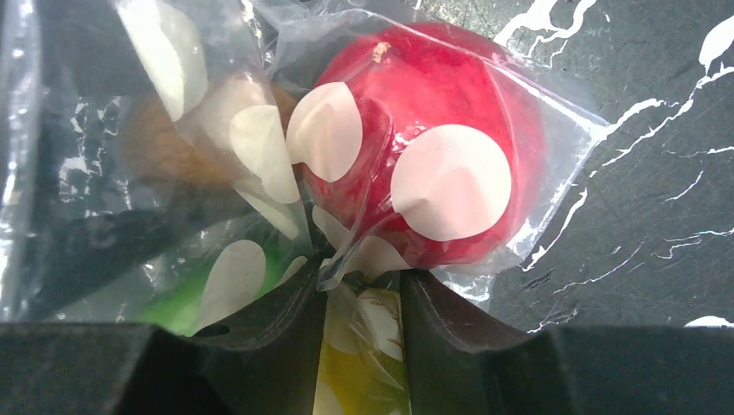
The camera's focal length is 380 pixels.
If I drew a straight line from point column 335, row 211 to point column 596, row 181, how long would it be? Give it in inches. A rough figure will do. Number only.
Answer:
5
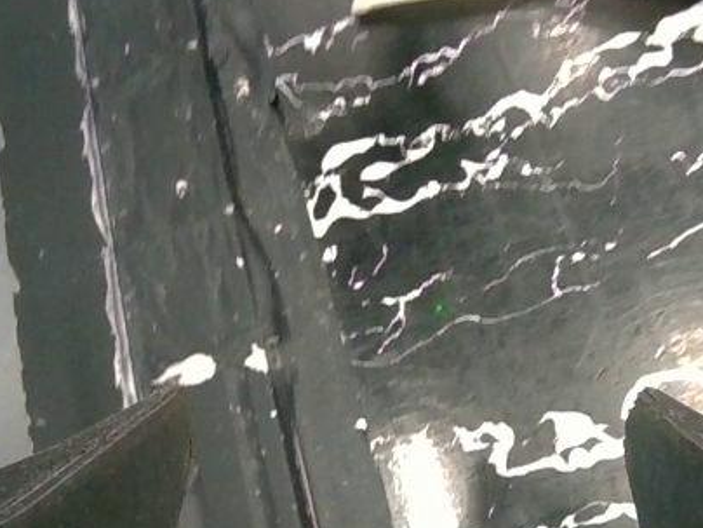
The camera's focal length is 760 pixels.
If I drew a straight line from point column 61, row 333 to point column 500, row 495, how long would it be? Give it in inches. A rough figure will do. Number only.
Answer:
9
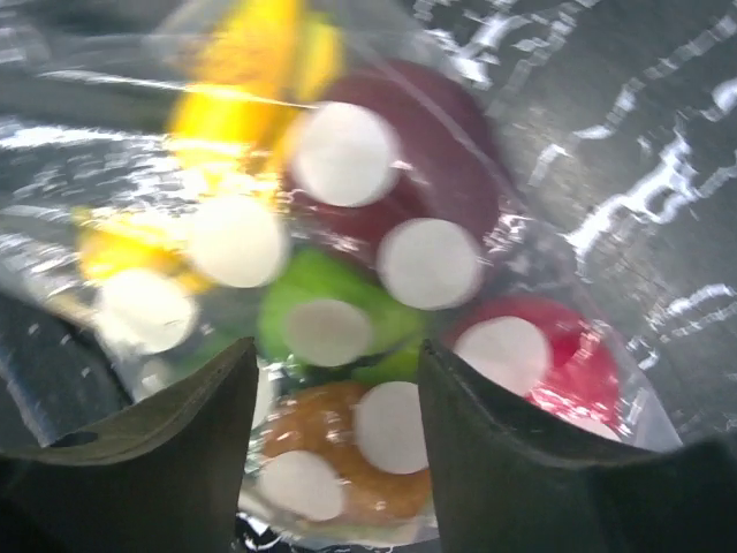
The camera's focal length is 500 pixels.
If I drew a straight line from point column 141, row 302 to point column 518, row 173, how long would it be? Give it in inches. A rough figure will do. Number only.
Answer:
7
